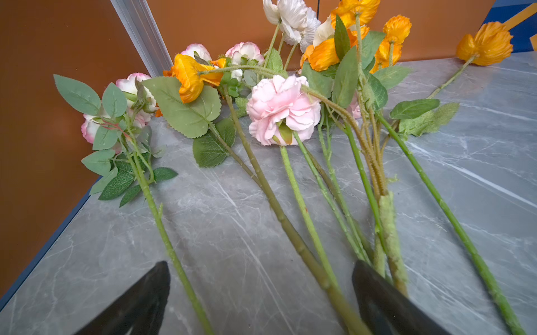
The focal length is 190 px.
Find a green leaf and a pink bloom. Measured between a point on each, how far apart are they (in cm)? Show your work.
Green leaf: pixel (79, 94), depth ≈ 24.8 cm
Pink bloom: pixel (278, 101), depth ≈ 17.3 cm
Difference in the image plane ≈ 25.9 cm
Depth difference = 24.8 - 17.3 = 7.5 cm
Straight-line distance = √(difference in the image plane² + depth difference²) = √(25.9² + 7.5²) = 27.0 cm
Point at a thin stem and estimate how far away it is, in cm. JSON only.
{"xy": [452, 219], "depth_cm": 15.2}
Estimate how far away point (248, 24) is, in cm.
36.5
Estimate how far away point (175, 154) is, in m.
0.261
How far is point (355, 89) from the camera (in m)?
0.194
